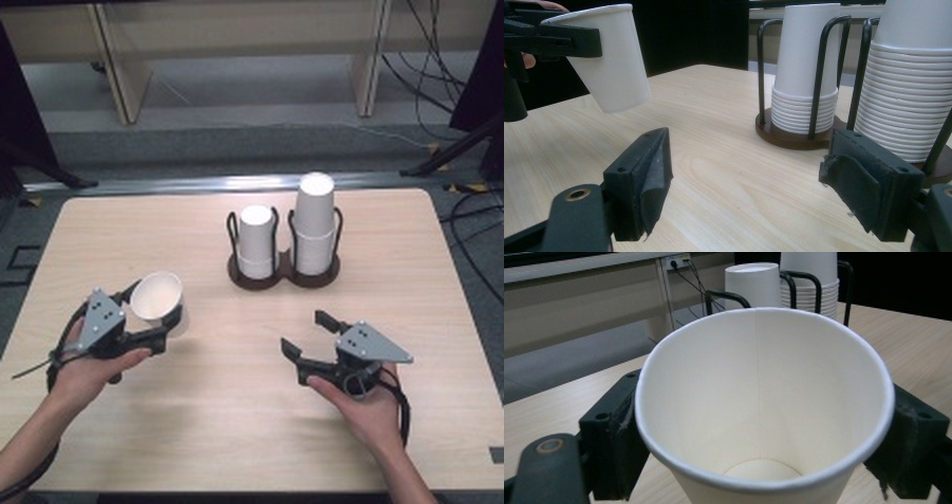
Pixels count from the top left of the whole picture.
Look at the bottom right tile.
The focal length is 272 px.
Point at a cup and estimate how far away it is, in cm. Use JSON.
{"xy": [764, 414], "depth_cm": 12.2}
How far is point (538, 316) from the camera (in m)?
1.360
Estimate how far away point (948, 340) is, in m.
0.405
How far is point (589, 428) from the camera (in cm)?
6.5
